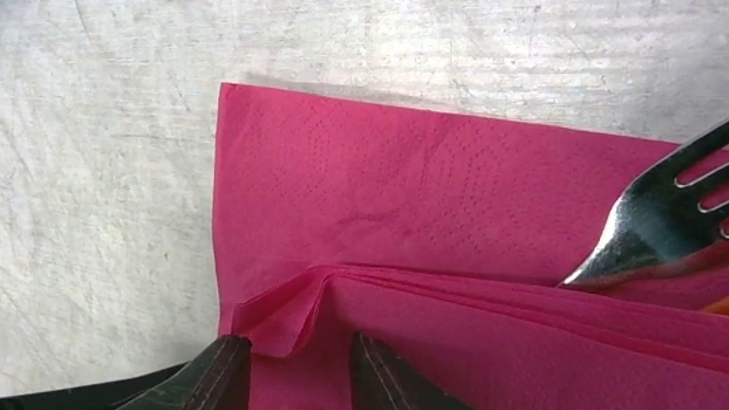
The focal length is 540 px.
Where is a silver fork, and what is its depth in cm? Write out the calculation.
Location: (658, 233)
Opposite edges: (637, 177), (699, 268)
Apparent span = sqrt((699 - 637)^2 + (268 - 177)^2) = 110 px
Actual span ≈ 2.4 cm
Distance from the camera = focal length * actual span / apparent span = 540 * 2.4 / 110 = 11.8 cm
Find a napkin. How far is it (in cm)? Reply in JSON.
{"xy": [427, 232], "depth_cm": 14.9}
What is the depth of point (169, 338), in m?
0.23
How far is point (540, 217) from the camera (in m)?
0.14
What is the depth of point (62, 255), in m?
0.25
